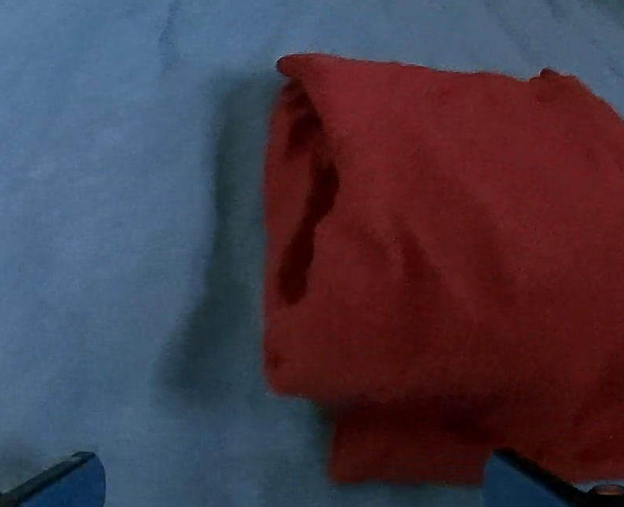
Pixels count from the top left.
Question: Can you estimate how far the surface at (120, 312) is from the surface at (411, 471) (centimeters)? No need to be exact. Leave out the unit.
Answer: 12

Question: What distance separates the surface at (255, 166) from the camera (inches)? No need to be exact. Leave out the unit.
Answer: 11

